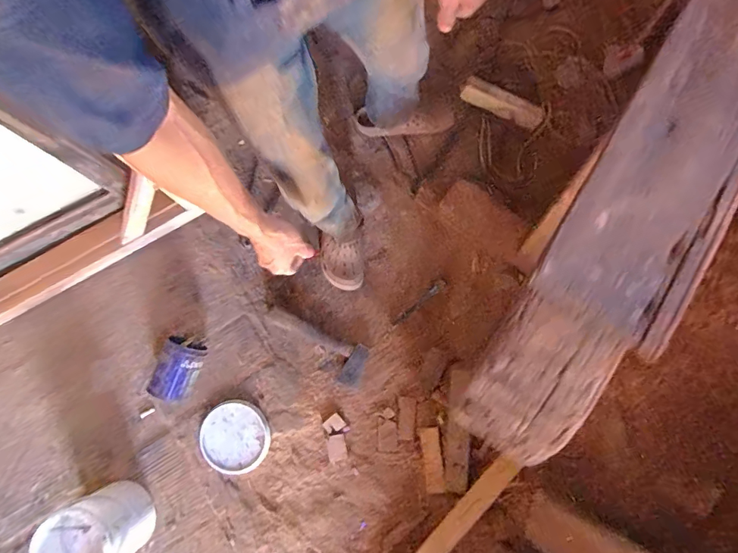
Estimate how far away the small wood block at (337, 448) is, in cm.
115.2
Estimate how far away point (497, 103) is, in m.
1.25
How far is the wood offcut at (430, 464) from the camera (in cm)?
112.7
